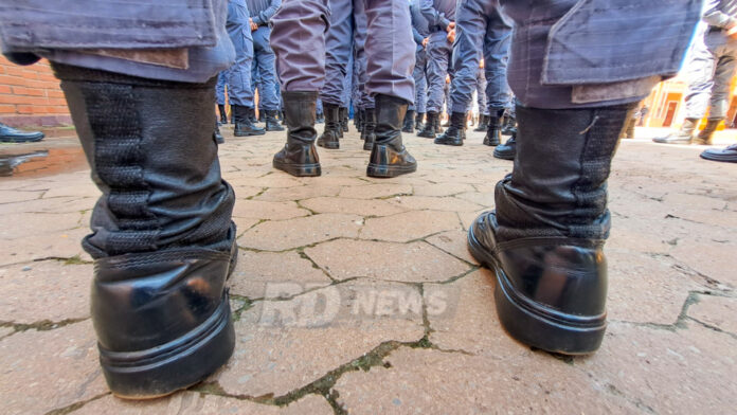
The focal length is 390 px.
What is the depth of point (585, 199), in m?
0.341
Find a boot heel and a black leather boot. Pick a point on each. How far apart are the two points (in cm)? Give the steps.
Boot heel: pixel (172, 360), depth ≈ 28.3 cm
Black leather boot: pixel (154, 229), depth ≈ 29.4 cm
Offset across the image ≈ 9.6 cm
Depth offset = 29.4 - 28.3 = 1.1 cm
Distance = √(offset across the image² + depth offset²) = √(9.6² + 1.1²) = 9.7 cm
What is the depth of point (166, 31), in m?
0.261
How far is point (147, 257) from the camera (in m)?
0.288
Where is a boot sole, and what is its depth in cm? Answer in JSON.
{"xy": [538, 314], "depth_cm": 33.5}
